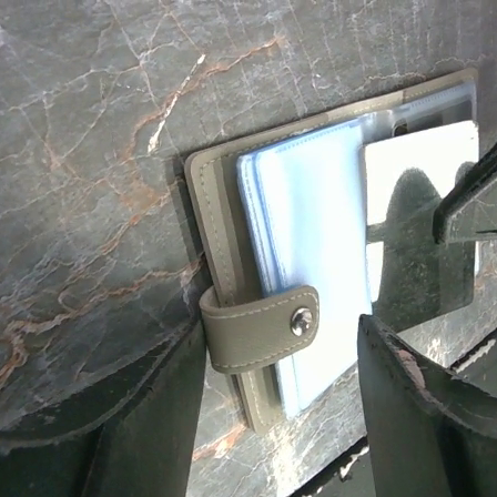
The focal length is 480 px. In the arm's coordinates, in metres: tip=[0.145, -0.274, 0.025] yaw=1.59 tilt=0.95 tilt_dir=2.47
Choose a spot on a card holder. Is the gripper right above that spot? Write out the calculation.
Card holder: pixel (262, 327)
Going straight down, the gripper lands at: (278, 327)
Error right in the image ≈ -0.007 m
Error up in the image ≈ 0.001 m
Image right, in the arm's axes = (cos(yaw), sin(yaw)) = (cos(1.59), sin(1.59)) = (-0.019, 1.000)
Image up, in the arm's axes = (-sin(yaw), cos(yaw)) = (-1.000, -0.019)
Move = error right × image right + error up × image up = -0.007 × (-0.019, 1.000) + 0.001 × (-1.000, -0.019) = (-0.001, -0.007) m
New position = tip + move = (0.145, -0.274) + (-0.001, -0.007) = (0.144, -0.281) m
Distance to move = √((-0.001)² + (-0.007)²) = 0.007 m
Lined up (within 0.02 m)? 0.007 < 0.02, so yes
